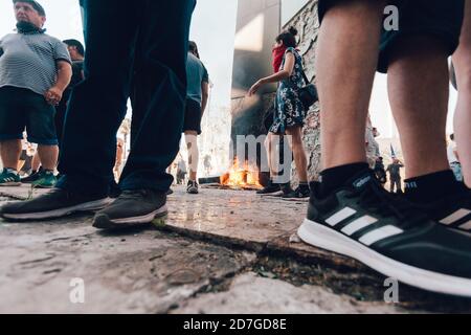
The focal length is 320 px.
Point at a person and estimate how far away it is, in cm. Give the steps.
Pixel: (288, 109)
Opposite edges: (284, 31), (294, 197)
Size in pixels = √((294 - 284)² + (197 - 31)²) = 166 px
Physical size ≈ 141.7 cm
Depth = focal length × physical size / size in pixels = 320 × 141.7 / 166 = 273.2 cm
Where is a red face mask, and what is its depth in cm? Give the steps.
Pixel: (277, 57)
Opposite edges: (274, 72), (281, 45)
Size in pixels = √((281 - 274)² + (72 - 45)²) = 28 px
Physical size ≈ 26.8 cm
Depth = focal length × physical size / size in pixels = 320 × 26.8 / 28 = 306.3 cm
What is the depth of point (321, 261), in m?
0.750
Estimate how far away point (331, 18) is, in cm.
85.8
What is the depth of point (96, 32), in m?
1.164
